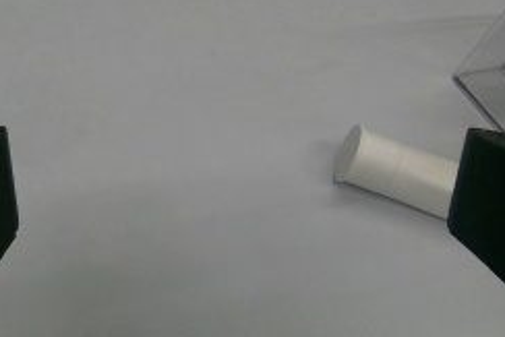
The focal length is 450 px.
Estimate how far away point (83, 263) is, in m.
0.17
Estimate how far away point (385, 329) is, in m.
0.17
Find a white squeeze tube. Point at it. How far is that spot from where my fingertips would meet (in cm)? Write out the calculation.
Where the fingertips would meet: at (241, 168), depth ≈ 11.4 cm
White squeeze tube: at (390, 168), depth ≈ 18.9 cm
Forward = object depth - fingertip depth = 18.9 - 11.4 = 7.5 cm
Right of the fingertips ≈ 6.9 cm
Down from the fingertips ≈ 0.5 cm
Distance = √(forward² + right² + down²) = √(7.5² + 6.9² + 0.5²) = 10.2 cm
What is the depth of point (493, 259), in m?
0.08
